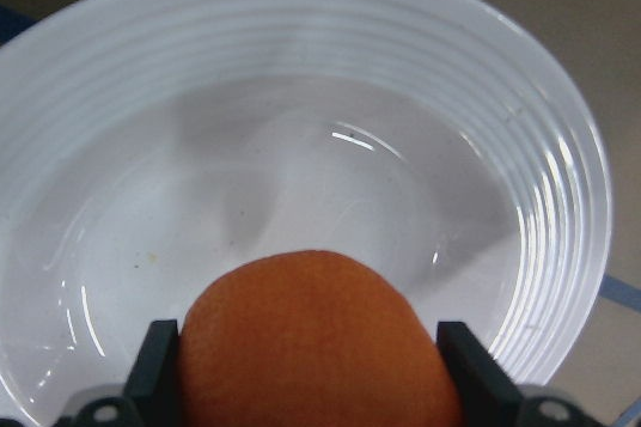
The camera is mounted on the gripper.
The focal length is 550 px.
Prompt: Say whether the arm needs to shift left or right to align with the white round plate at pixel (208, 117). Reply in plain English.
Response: The white round plate? left.

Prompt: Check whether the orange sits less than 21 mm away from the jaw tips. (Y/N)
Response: N.

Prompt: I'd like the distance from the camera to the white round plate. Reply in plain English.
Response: Around 147 mm.

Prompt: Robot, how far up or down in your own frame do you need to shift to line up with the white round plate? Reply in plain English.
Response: Approximately 66 mm up.

